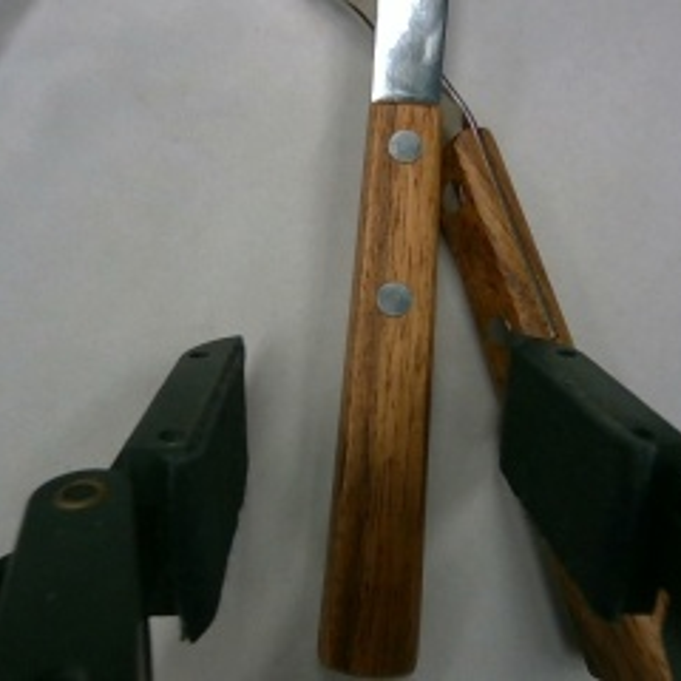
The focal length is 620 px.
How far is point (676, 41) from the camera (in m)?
0.133
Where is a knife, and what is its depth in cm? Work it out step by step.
Position in the image: (378, 398)
Endpoints: (348, 334), (433, 340)
Span in the image = sqrt((433 - 348)^2 + (340 - 334)^2) = 85 px
True span: about 1.4 cm
Depth = focal length * true span / span in the image = 620 * 1.4 / 85 = 10.2 cm
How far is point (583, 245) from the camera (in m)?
0.123
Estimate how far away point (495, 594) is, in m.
0.110
